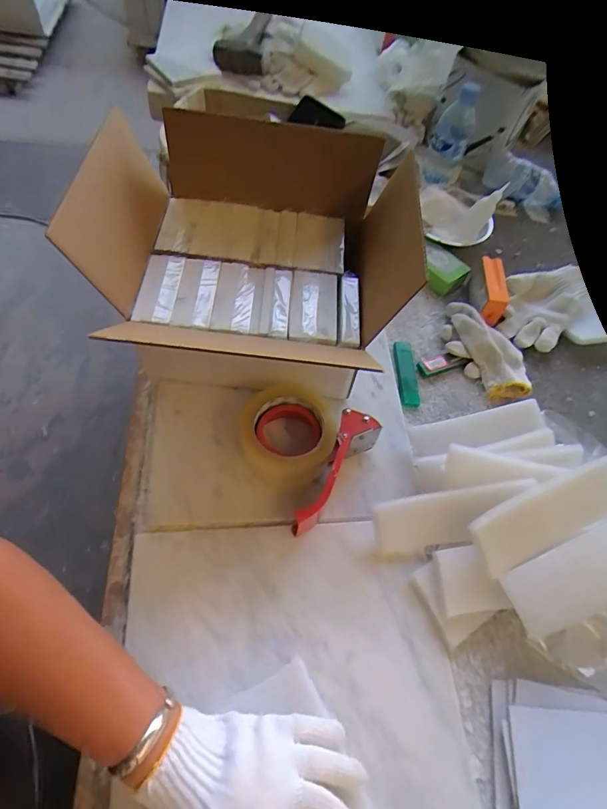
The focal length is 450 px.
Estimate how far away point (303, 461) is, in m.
0.471
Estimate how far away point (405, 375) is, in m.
0.604
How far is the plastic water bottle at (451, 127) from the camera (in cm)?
79.6
